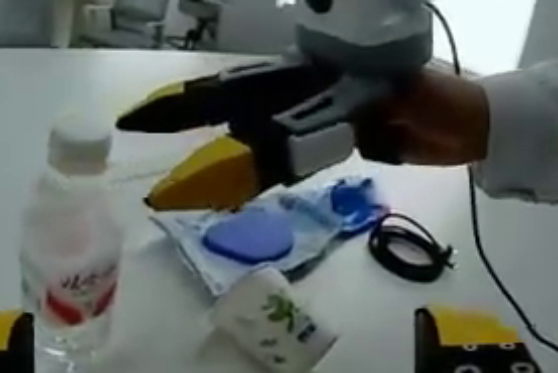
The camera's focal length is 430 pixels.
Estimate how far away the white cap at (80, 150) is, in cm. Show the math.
True size ≈ 2.9 cm
Edges: (80, 115), (80, 174)
Apparent size = 174 − 115 = 59 px
Depth = focal length × true size / apparent size = 430 × 2.9 / 59 = 21.1 cm
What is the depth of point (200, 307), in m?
0.34
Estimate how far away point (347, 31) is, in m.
0.22
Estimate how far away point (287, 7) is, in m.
2.98
